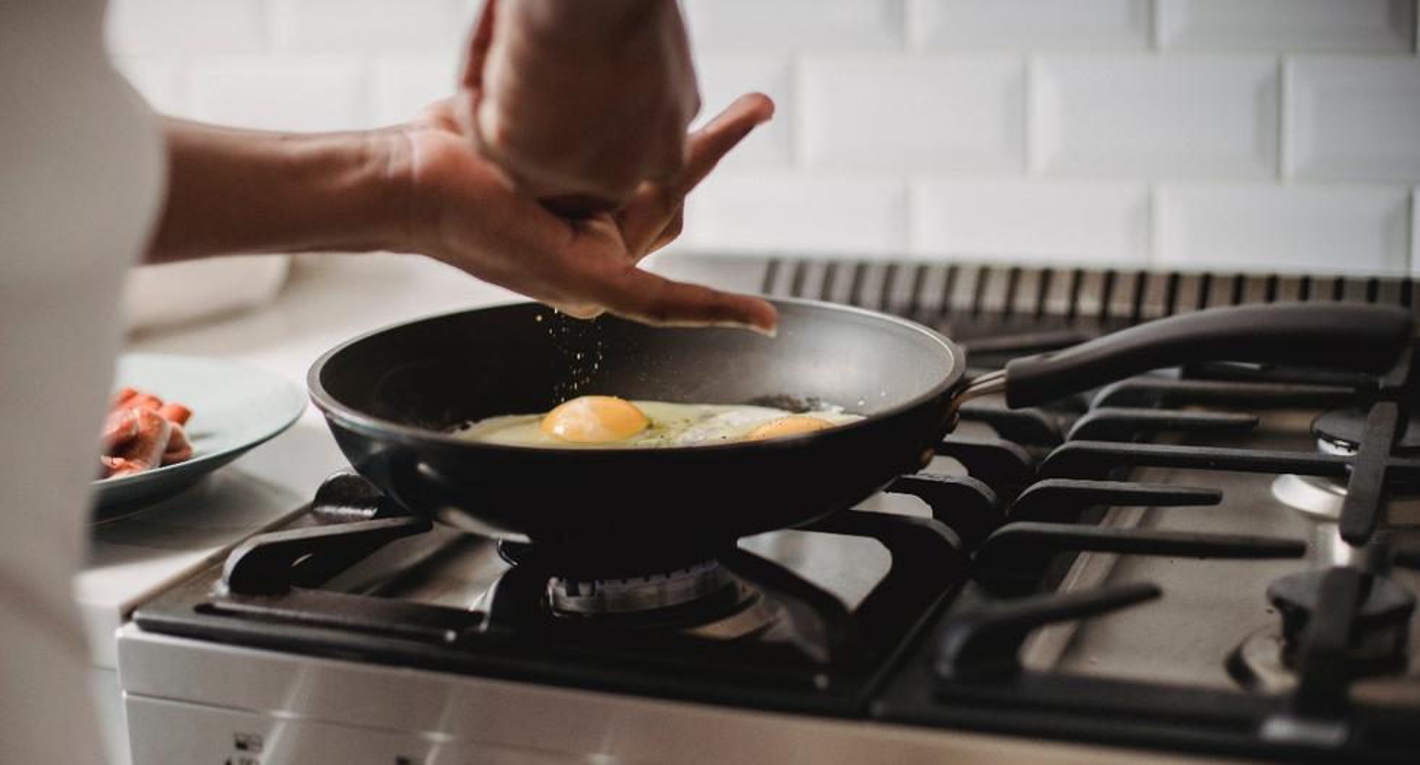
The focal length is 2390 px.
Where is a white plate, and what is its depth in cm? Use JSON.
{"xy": [210, 425], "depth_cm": 117.9}
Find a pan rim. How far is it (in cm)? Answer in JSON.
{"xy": [654, 452], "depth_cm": 88.1}
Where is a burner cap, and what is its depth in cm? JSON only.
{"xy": [638, 590], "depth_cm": 95.8}
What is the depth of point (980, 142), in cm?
134.3
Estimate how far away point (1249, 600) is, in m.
0.96
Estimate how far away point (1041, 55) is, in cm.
131.4
